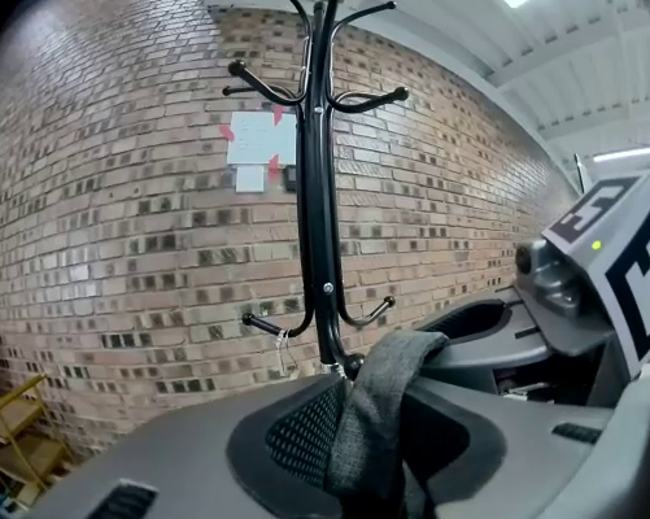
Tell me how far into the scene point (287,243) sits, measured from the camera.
Roughly 0.637m.
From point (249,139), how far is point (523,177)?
Roughly 1.952m.
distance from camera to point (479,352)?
Roughly 0.071m.
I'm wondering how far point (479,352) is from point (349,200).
Roughly 0.673m.
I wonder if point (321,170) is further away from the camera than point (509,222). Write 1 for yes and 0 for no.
0
